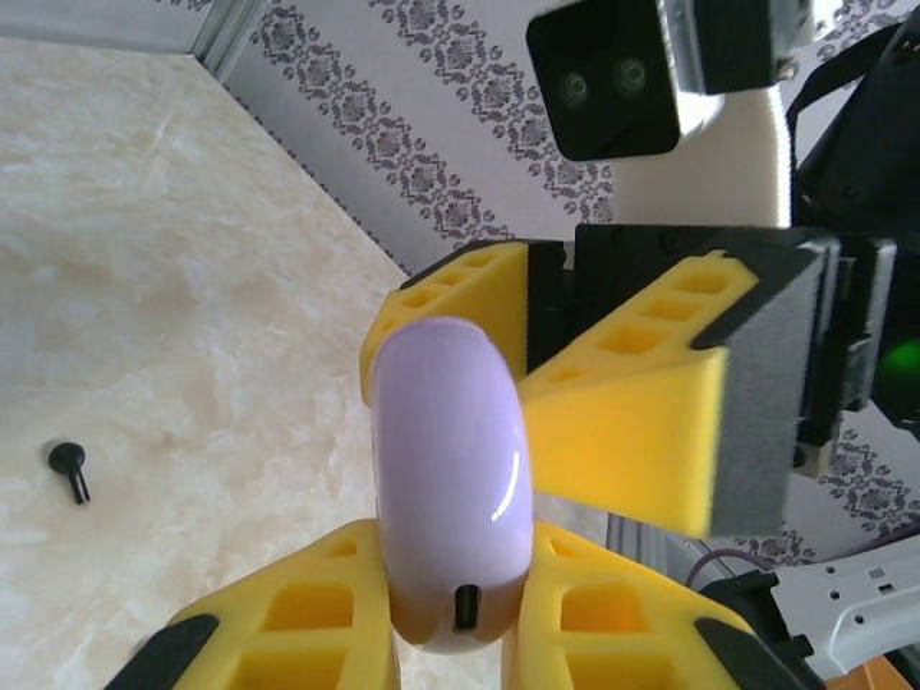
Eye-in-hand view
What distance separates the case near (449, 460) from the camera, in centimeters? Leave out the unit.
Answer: 6.8
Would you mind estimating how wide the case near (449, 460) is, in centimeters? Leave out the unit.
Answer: 2.0
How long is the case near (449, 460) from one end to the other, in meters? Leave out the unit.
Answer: 0.045
